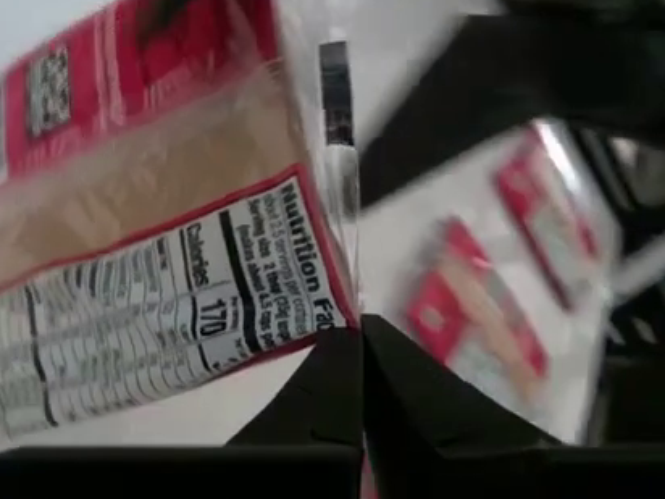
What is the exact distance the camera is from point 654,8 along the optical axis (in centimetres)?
13.0

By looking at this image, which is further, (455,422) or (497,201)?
(497,201)

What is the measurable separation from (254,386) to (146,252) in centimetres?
15.7

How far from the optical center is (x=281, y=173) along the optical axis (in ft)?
0.352

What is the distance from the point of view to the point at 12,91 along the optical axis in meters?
0.136

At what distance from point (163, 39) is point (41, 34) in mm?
136

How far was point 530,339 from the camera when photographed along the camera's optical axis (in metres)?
0.421

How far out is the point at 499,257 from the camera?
0.444 m

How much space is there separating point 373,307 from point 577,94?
21.8 cm

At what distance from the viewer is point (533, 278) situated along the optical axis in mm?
477

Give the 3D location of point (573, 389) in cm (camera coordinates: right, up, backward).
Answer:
(22.4, -13.1, -49.4)

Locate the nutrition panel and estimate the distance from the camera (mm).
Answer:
[333, 315], 104 mm

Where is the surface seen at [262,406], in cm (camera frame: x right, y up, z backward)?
(-3.5, -7.8, -26.0)

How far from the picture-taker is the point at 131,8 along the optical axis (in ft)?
0.404

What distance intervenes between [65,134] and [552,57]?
0.388 ft

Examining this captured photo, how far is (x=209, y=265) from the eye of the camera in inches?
4.38

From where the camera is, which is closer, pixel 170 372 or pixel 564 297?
pixel 170 372

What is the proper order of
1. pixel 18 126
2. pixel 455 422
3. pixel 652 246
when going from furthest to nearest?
pixel 652 246
pixel 18 126
pixel 455 422
